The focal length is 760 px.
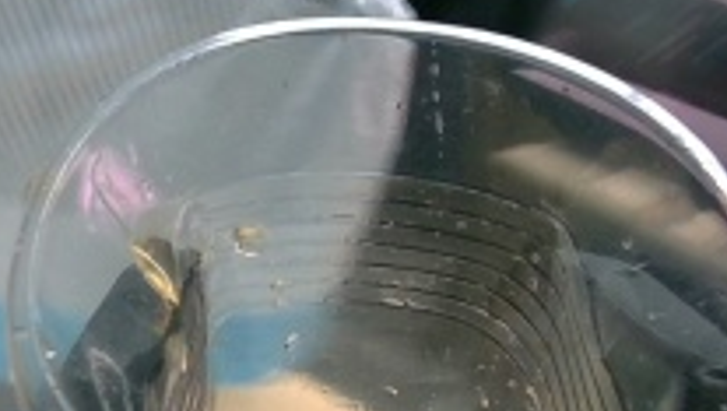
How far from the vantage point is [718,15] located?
2059 mm

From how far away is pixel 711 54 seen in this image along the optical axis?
207.5 centimetres

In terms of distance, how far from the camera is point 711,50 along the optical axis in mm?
2075

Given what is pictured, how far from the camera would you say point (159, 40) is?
0.204 metres

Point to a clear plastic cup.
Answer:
(409,363)

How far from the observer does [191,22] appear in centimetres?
20.6
